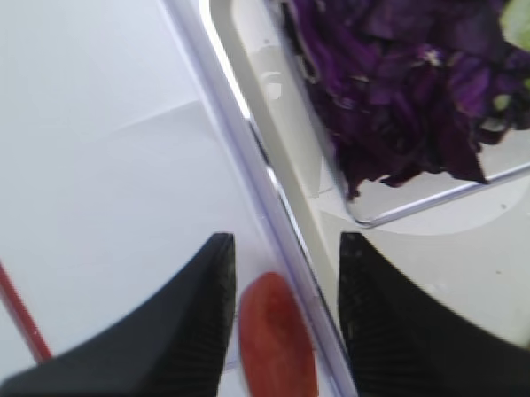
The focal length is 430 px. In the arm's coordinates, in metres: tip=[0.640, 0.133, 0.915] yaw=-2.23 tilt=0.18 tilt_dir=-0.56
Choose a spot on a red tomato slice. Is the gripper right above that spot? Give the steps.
Red tomato slice: at (276, 352)
Where the gripper would land: (288, 174)
Gap right in the picture: about -0.006 m
Gap up in the picture: about -0.078 m
Picture right, in the arm's axes = (cos(yaw), sin(yaw)) = (cos(-2.23), sin(-2.23)) = (-0.612, -0.790)
Picture up, in the arm's axes = (-sin(yaw), cos(yaw)) = (0.790, -0.612)
Move = gap right * picture right + gap up * picture up = -0.006 * (-0.612, -0.790) + (-0.078) * (0.790, -0.612) = (-0.058, 0.052) m
New position = tip + move = (0.640, 0.133) + (-0.058, 0.052) = (0.582, 0.185) m
Distance to move = sqrt((-0.058)^2 + 0.052^2) = 0.078 m
Lined up (within 0.02 m)? 0.078 >= 0.02, so no
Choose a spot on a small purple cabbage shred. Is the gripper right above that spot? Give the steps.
Small purple cabbage shred: at (409, 56)
Where the gripper would land: (288, 174)
Gap right in the picture: about 0.057 m
Gap up in the picture: about 0.061 m
Picture right, in the arm's axes = (cos(yaw), sin(yaw)) = (cos(-2.23), sin(-2.23)) = (-0.612, -0.790)
Picture up, in the arm's axes = (-sin(yaw), cos(yaw)) = (0.790, -0.612)
Move = gap right * picture right + gap up * picture up = 0.057 * (-0.612, -0.790) + 0.061 * (0.790, -0.612) = (0.013, -0.082) m
New position = tip + move = (0.640, 0.133) + (0.013, -0.082) = (0.653, 0.051) m
Distance to move = sqrt(0.013^2 + (-0.082)^2) = 0.083 m
Lined up (within 0.02 m)? 0.083 >= 0.02, so no
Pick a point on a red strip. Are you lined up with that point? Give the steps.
Red strip: at (11, 299)
Where the gripper would land: (288, 174)
Gap right in the picture: about -0.171 m
Gap up in the picture: about -0.080 m
Picture right, in the arm's axes = (cos(yaw), sin(yaw)) = (cos(-2.23), sin(-2.23)) = (-0.612, -0.790)
Picture up, in the arm's axes = (-sin(yaw), cos(yaw)) = (0.790, -0.612)
Move = gap right * picture right + gap up * picture up = -0.171 * (-0.612, -0.790) + (-0.080) * (0.790, -0.612) = (0.041, 0.184) m
New position = tip + move = (0.640, 0.133) + (0.041, 0.184) = (0.681, 0.317) m
Distance to move = sqrt(0.041^2 + 0.184^2) = 0.189 m
Lined up (within 0.02 m)? 0.189 >= 0.02, so no
